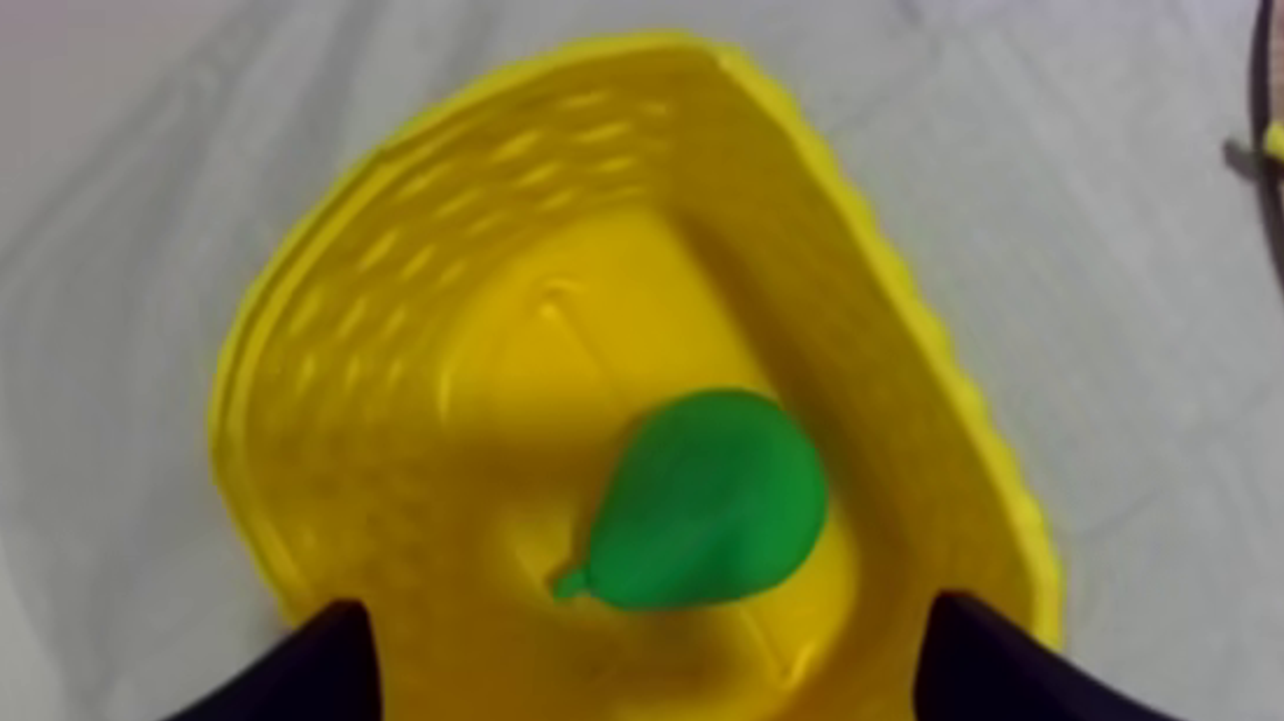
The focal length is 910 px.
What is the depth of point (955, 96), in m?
0.303
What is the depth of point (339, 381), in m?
0.300
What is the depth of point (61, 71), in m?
0.337
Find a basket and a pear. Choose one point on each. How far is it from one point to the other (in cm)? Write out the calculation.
Basket: at (598, 250), depth: about 33.3 cm
Pear: at (706, 526), depth: about 25.6 cm
Gap in the image plane: about 10.1 cm
Depth gap = 33.3 - 25.6 = 7.7 cm
Straight-line distance = sqrt(gap in the image plane^2 + depth gap^2) = sqrt(10.1^2 + 7.7^2) = 12.7 cm
